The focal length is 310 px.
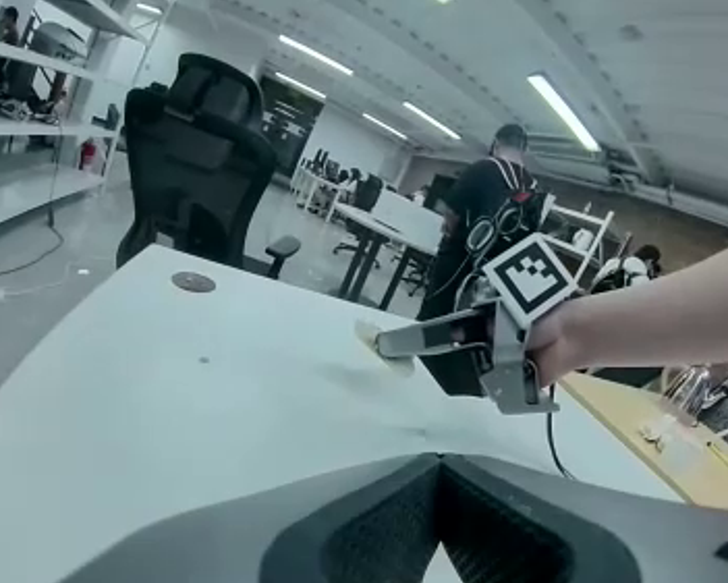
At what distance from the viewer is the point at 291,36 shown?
4153 millimetres

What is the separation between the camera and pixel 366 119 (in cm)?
527.4

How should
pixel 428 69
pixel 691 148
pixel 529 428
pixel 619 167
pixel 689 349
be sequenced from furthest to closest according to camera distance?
pixel 428 69, pixel 619 167, pixel 691 148, pixel 529 428, pixel 689 349

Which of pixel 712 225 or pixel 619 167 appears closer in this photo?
pixel 712 225

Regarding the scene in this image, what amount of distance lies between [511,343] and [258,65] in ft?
22.264

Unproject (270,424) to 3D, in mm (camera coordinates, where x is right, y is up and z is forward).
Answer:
(-80, -108, 251)

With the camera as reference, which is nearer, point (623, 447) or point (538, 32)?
point (623, 447)

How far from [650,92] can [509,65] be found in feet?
5.060

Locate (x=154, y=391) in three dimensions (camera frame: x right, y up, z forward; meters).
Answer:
(-0.170, -0.076, 0.231)

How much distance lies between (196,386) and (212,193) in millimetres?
728

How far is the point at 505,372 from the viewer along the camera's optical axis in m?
0.252

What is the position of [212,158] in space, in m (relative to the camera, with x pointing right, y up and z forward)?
(-0.401, 0.340, 0.778)

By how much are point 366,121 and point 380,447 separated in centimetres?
594.8

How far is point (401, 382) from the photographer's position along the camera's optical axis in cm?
38.8

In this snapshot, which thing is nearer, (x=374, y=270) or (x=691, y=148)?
(x=691, y=148)

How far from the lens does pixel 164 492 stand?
6.40 inches

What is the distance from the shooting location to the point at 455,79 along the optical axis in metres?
3.569

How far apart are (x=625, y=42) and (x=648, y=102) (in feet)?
2.465

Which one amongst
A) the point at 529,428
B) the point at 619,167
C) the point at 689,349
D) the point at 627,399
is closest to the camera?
the point at 689,349

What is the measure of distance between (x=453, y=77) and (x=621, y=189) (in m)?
2.681

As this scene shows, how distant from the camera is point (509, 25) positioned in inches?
85.04

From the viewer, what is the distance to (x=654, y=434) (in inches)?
18.06

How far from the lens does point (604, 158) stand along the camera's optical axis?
10.063 feet
